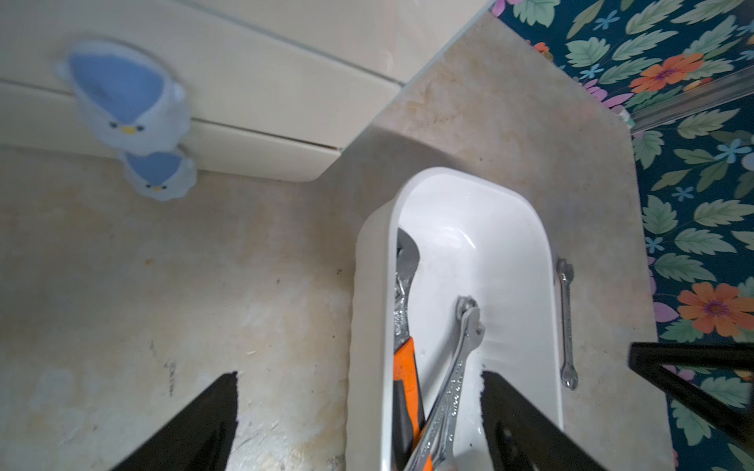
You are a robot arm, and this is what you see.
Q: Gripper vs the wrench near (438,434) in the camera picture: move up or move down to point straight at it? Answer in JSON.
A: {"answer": "down"}
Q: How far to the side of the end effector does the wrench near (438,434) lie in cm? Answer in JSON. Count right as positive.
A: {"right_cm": 6}
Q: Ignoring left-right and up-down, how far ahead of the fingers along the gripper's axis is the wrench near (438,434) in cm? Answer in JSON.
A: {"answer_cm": 6}
